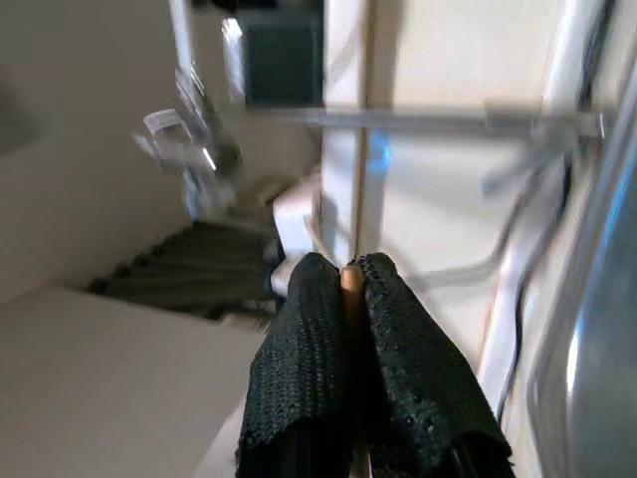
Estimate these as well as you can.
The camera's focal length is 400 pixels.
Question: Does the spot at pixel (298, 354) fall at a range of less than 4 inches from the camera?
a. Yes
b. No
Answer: a

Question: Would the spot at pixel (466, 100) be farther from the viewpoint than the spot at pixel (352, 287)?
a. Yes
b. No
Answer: a

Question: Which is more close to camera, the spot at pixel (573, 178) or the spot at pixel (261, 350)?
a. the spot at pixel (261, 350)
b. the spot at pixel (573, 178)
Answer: a

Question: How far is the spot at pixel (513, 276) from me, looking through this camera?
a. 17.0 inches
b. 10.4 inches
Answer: a

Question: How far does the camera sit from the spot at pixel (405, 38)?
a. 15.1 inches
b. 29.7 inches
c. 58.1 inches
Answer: a

